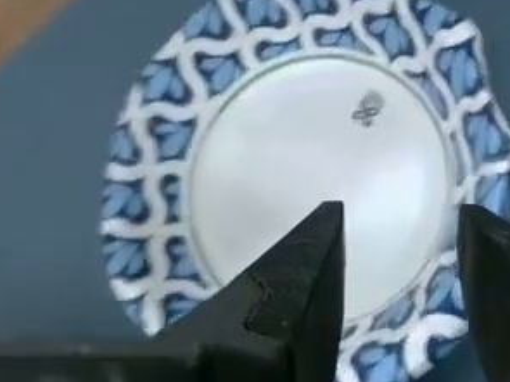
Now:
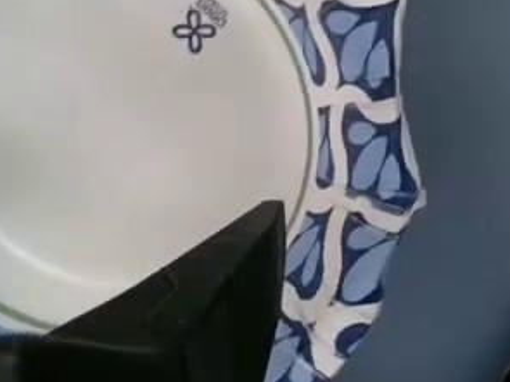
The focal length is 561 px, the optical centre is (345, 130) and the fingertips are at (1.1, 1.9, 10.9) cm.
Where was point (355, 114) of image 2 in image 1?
[467, 116]
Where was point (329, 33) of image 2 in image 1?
[442, 73]
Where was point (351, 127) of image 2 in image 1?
[469, 127]
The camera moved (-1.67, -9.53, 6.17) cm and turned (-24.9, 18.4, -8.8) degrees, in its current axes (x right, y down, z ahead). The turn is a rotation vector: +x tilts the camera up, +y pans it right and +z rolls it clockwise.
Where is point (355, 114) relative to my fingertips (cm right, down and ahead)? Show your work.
Match in image 1: (467, 116)
Lens distortion: small
With the camera's turn undone = (467, 116) rotated by (24.9, -18.4, 8.8) degrees = (307, -139)
Shift in y = -139 - 114 = -253 px
Pixels from centre = -139 - 130 = -269 px
Depth = (focal length × move down - pixels from centre × move ahead) / shift = (561 × (-9.53) - (-269) × 6.17) / (-253) = (-5346.33 - (-1659.73)) / (-253) = -3686.6 / (-253) = 14.6 cm
Right of the camera = (x - centre x) × depth / focal length = (355 - 345) × 14.6 / 561 = 0.3 cm
Down from the camera = (y - centre y) × depth / focal length = (114 - 130) × 14.6 / 561 = -0.4 cm
From the fingertips = (right, down, depth) - fingertips = (0.3, -0.4, 14.6) - (1.1, 1.9, 10.9) = (-0.8, -2.3, 3.7) cm
Is that point where the fingertips would close? no
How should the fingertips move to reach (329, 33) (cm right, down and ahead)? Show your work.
Match in image 1: (442, 73)
Lens distortion: small
With the camera's turn undone = (442, 73) rotated by (24.9, -18.4, 8.8) degrees = (289, -199)
Shift in y = -199 - 33 = -232 px
Pixels from centre = -199 - 130 = -329 px
Depth = (focal length × move down - pixels from centre × move ahead) / shift = (561 × (-9.53) - (-329) × 6.17) / (-232) = (-5346.33 - (-2029.93)) / (-232) = -3316.4 / (-232) = 14.3 cm
Right of the camera = (x - centre x) × depth / focal length = (329 - 345) × 14.3 / 561 = -0.4 cm
Down from the camera = (y - centre y) × depth / focal length = (33 - 130) × 14.3 / 561 = -2.5 cm
From the fingertips = (right, down, depth) - fingertips = (-0.4, -2.5, 14.3) - (1.1, 1.9, 10.9) = (-1.5, -4.4, 3.4) cm
Is that point where the fingertips would close? no
